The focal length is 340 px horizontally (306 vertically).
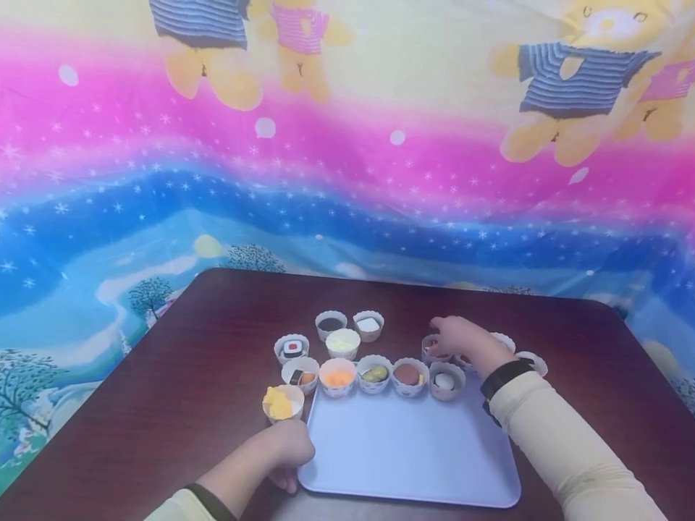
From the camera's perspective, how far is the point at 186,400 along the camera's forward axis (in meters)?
0.568

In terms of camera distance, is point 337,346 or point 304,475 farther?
point 337,346

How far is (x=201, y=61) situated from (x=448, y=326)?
60.6 centimetres

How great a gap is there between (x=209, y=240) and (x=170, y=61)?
40.1cm

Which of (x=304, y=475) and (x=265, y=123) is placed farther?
(x=265, y=123)

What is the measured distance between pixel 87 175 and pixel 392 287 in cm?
64.5

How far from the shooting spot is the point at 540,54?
470mm

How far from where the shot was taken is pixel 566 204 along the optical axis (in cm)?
65.9

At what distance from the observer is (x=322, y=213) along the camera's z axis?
0.747 metres

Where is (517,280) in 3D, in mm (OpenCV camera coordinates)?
(399, 52, 768)

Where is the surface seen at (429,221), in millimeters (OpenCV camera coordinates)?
(163, -85, 664)

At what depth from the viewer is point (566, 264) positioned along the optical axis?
2.430 ft

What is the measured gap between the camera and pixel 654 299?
0.666m

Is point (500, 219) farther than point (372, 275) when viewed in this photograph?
No

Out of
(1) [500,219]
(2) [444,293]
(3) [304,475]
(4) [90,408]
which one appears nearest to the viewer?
(3) [304,475]

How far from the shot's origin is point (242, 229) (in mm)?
793

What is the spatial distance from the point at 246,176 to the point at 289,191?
0.282ft

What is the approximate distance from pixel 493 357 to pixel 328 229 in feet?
1.518

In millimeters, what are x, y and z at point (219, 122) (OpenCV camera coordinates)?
(-220, -266, 617)

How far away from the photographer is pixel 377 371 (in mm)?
579

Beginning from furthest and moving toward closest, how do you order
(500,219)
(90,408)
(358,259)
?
(358,259) → (500,219) → (90,408)

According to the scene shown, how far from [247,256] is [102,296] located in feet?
0.967

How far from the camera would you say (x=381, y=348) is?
66.3 centimetres
